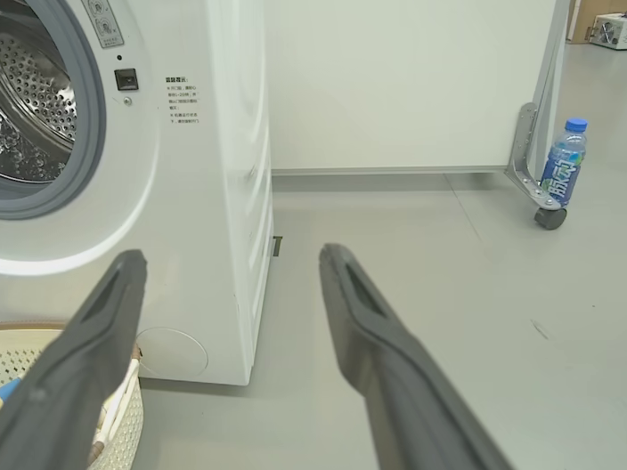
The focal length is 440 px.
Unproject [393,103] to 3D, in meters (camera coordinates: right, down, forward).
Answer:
(0.180, -0.303, 1.045)

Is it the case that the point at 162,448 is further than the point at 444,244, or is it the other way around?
the point at 444,244

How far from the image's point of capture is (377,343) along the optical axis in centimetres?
8.5

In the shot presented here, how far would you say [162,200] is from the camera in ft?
1.511

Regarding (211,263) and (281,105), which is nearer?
(211,263)

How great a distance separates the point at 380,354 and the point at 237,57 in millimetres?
463

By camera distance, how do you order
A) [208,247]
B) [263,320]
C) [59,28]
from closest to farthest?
[59,28], [208,247], [263,320]

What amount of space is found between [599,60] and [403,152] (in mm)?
1754

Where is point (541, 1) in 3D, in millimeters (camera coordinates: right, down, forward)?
(458, -473, 940)

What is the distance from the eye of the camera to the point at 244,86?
53.5cm

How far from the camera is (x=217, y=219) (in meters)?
0.473

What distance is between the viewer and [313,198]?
1.148 metres

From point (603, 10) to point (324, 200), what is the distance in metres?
2.353

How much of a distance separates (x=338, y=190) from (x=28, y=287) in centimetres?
81.0

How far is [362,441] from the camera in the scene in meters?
0.598

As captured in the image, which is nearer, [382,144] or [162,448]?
[162,448]

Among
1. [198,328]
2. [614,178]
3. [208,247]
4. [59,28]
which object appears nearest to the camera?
[59,28]

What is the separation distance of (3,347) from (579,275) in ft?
3.195

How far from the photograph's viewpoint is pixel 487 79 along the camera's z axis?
1.024 m

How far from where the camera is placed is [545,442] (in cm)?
61.6

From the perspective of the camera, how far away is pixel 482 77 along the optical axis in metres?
1.022

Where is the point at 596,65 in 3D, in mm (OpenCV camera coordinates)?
(1286, -783, 2197)

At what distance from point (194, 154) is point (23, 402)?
1.283 ft
